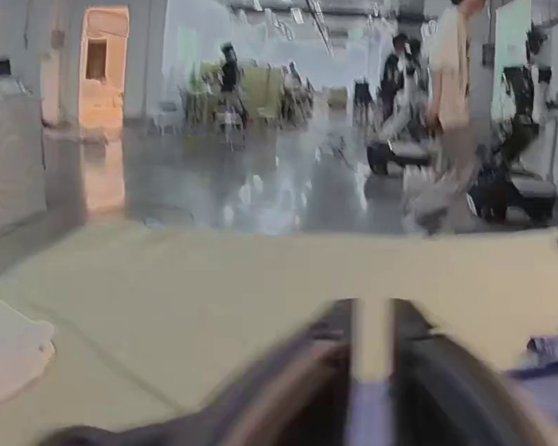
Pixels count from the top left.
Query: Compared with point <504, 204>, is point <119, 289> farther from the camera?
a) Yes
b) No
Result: b)
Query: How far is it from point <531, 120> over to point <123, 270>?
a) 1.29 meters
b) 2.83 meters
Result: b)
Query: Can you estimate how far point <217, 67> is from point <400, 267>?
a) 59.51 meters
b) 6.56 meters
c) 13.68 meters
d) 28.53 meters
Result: b)
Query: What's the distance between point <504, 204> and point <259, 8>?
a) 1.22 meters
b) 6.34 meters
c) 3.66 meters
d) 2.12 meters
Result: b)
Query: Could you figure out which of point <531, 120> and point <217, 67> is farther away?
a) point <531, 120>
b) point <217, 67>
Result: b)
